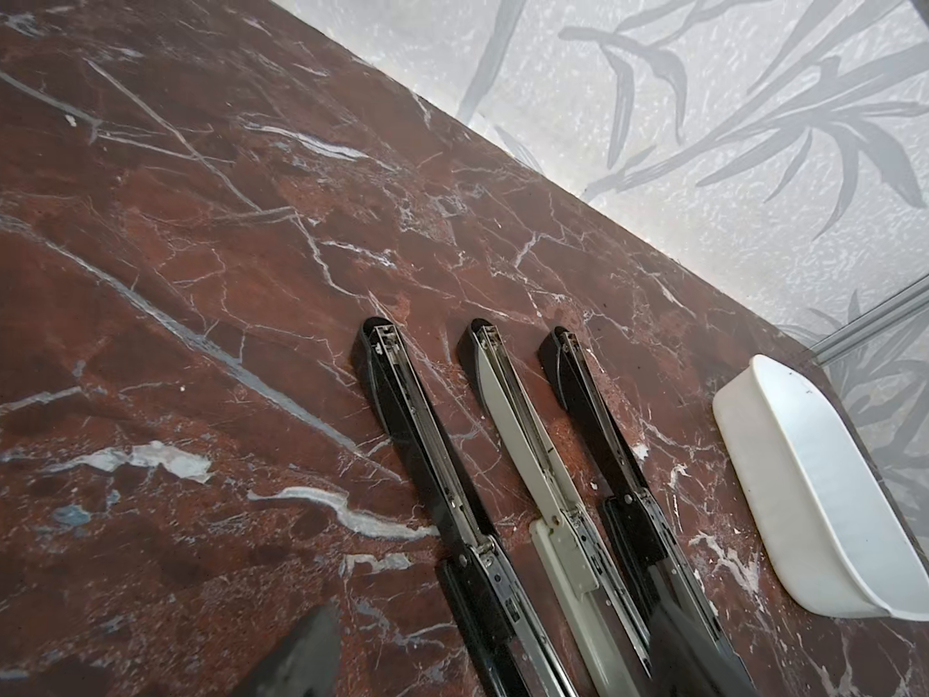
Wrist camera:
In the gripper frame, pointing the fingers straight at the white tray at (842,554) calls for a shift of 282 mm right and 180 mm down.
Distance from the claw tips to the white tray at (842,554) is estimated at 383 mm.
